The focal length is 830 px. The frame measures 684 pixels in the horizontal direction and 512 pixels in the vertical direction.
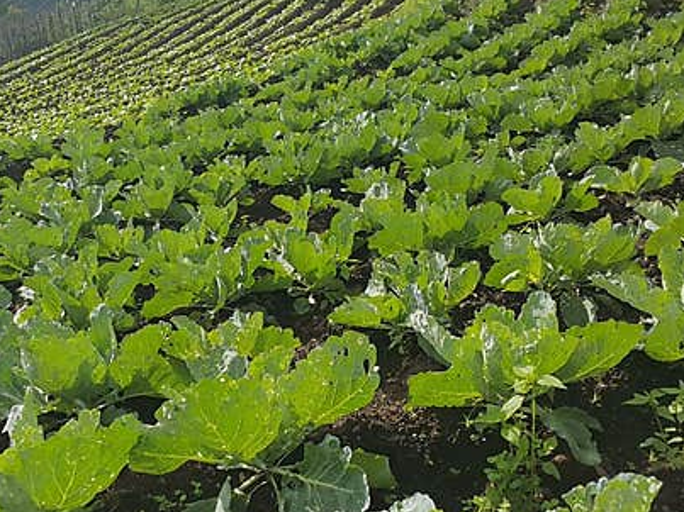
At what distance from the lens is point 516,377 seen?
2.40 metres

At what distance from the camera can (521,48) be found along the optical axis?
34.2 feet

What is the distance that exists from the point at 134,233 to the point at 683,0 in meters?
9.69

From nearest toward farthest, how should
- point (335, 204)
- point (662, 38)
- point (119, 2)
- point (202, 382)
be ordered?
point (202, 382)
point (335, 204)
point (662, 38)
point (119, 2)

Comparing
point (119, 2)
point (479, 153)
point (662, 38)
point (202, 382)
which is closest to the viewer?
point (202, 382)

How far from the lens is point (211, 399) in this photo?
2086mm

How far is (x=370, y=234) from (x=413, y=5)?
12.2 meters

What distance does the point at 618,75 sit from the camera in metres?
7.09

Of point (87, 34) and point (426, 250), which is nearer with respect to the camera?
point (426, 250)

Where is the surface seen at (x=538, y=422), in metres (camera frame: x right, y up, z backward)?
(0.61, -0.53, -2.65)

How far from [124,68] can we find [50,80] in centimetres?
229

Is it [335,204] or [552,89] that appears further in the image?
[552,89]

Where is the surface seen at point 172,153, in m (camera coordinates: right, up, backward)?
(-1.53, 0.92, -7.39)

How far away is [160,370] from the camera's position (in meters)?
2.87

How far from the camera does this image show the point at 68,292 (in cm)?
385

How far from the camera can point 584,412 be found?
8.69ft

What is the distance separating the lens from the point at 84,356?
2738mm

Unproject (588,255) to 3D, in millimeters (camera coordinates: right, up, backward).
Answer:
(943, -6, -3371)

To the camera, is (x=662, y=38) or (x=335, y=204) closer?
(x=335, y=204)

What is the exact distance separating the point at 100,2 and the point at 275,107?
32700mm

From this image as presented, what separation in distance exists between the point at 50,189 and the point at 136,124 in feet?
11.1

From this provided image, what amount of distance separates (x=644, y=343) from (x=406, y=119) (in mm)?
4501

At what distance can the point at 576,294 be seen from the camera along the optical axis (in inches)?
133
